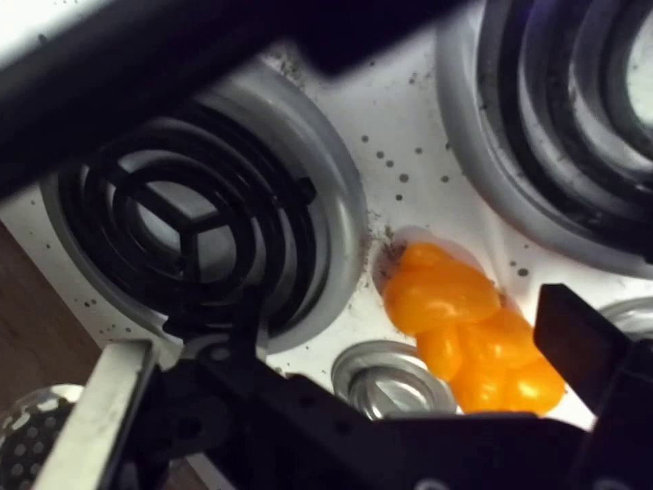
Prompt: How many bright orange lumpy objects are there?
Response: Just one

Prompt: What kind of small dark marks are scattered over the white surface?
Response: Spots

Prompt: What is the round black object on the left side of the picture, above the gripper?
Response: It is a coil burner on a stove.

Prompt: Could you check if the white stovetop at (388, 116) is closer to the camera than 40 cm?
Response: Yes

